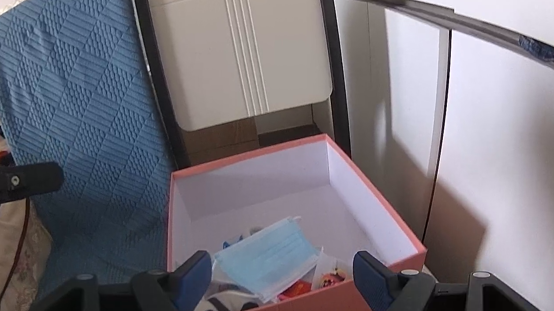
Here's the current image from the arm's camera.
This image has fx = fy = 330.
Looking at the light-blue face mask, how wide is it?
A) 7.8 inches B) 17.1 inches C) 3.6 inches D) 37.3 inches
C
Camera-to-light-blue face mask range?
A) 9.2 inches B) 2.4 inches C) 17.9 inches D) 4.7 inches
C
